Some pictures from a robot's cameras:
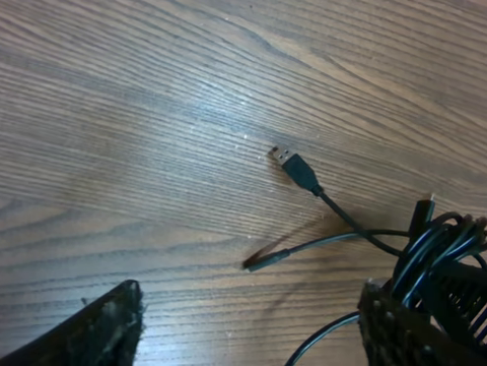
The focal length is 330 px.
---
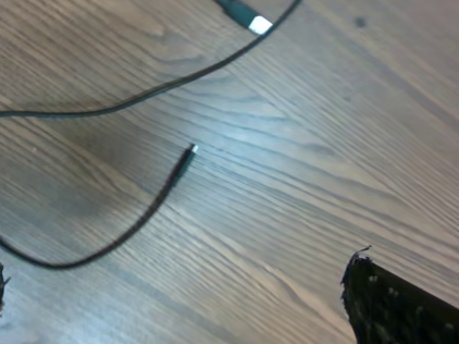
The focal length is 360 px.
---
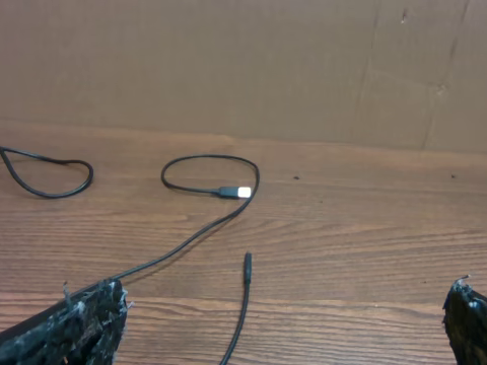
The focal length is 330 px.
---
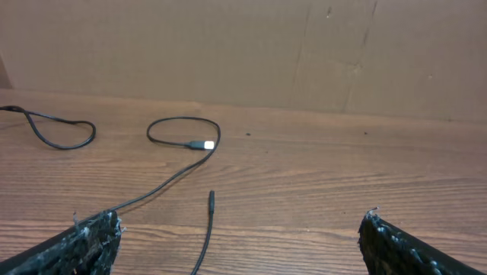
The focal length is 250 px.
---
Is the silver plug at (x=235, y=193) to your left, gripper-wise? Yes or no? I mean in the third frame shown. yes
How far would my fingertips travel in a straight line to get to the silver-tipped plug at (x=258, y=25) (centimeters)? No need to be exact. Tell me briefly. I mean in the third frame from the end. The silver-tipped plug at (x=258, y=25) is located 26 cm from the end effector's fingertips.
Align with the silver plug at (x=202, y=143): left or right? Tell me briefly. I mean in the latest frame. The lateral correction needed for the silver plug at (x=202, y=143) is to the left.
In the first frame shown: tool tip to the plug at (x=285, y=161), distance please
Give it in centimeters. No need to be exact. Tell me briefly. The gap from the gripper tips to the plug at (x=285, y=161) is around 19 cm.
